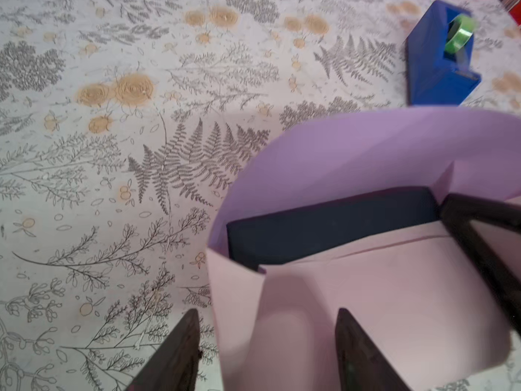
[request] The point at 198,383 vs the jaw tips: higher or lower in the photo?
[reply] Lower.
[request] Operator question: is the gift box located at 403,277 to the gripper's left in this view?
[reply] No.
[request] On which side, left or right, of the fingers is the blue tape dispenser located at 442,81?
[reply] Right.
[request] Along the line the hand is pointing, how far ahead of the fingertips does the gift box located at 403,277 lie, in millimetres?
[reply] 26 millimetres.
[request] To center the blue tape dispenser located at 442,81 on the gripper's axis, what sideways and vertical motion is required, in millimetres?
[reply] Right by 228 millimetres; up by 50 millimetres.
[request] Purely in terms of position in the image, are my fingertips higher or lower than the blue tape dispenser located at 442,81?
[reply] Lower.
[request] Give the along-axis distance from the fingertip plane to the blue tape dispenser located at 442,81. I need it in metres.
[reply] 0.274 metres.
